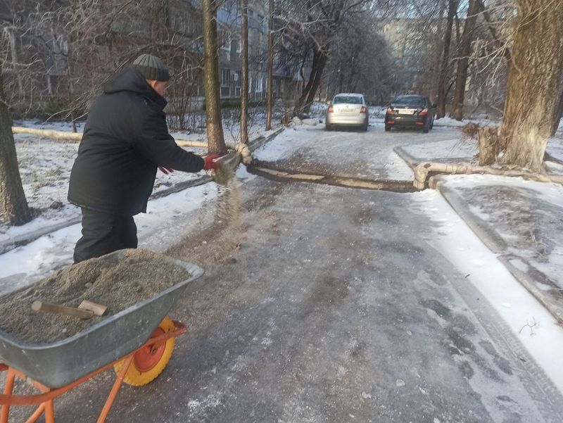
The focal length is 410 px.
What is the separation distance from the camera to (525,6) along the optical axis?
7.85m

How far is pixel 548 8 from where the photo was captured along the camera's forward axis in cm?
761

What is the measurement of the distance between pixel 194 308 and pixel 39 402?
1.87 m

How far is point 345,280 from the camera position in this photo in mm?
4453

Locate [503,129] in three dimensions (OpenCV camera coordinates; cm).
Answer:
(472, -175, 863)

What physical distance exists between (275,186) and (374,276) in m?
4.32

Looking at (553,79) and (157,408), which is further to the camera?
(553,79)

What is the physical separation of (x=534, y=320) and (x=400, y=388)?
1.60m

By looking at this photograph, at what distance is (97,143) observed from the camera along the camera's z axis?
295 centimetres

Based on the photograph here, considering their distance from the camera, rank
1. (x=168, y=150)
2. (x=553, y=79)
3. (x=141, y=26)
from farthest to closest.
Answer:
(x=141, y=26) → (x=553, y=79) → (x=168, y=150)

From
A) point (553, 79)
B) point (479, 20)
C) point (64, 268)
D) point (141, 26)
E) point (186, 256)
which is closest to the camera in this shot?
point (64, 268)

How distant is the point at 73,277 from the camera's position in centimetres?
247

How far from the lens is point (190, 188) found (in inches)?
304

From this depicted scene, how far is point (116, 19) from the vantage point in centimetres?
1035

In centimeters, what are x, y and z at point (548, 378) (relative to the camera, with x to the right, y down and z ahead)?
(193, 121, 294)

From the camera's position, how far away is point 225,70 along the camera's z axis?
107 ft

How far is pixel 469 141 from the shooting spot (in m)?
12.7

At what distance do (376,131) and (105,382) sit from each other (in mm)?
17420

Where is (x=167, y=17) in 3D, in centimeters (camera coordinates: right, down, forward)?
(-377, -640, 1339)

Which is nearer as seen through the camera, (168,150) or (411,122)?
(168,150)

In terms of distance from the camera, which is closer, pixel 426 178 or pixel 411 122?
pixel 426 178

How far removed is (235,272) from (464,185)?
5130 mm

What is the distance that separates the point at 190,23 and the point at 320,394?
16.6 m
